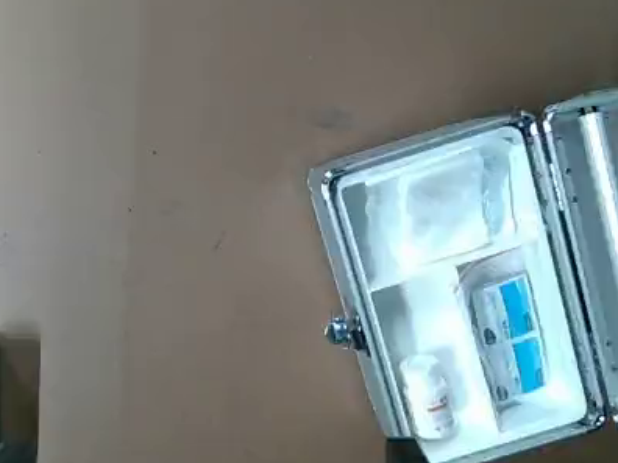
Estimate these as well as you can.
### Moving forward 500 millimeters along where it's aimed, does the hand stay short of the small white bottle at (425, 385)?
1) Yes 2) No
2) No

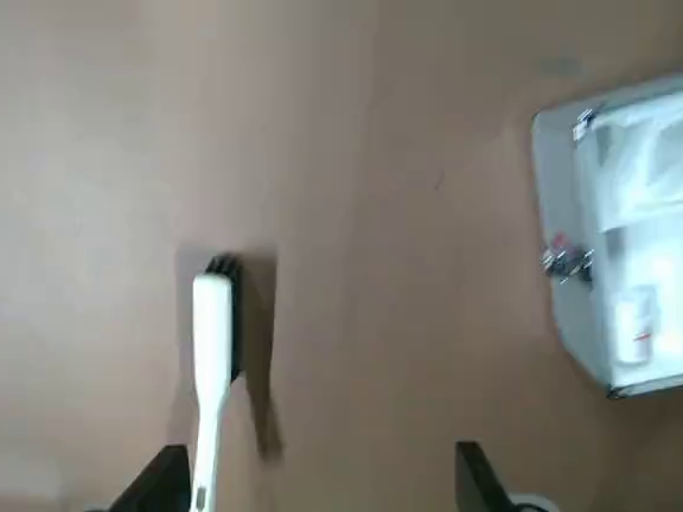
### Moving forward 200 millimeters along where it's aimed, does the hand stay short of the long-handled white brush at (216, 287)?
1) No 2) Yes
2) Yes

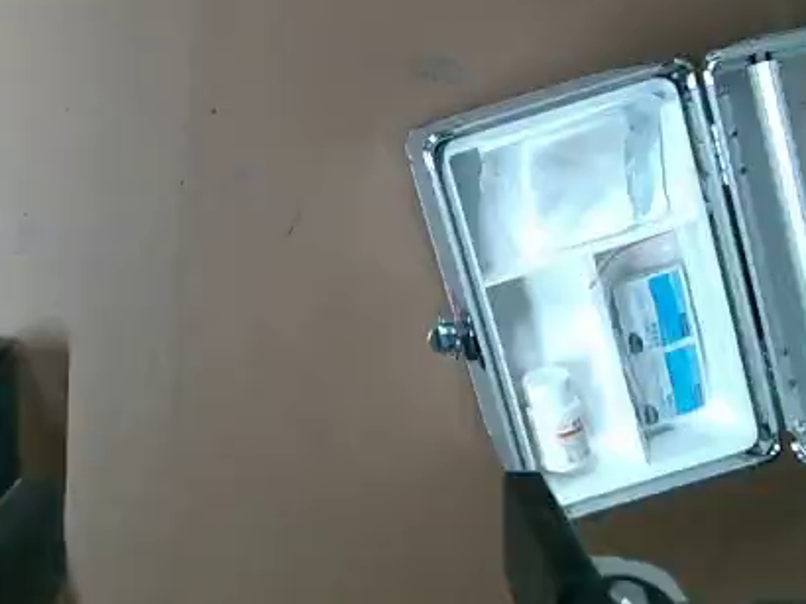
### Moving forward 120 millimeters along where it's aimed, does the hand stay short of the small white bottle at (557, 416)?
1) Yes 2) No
1) Yes

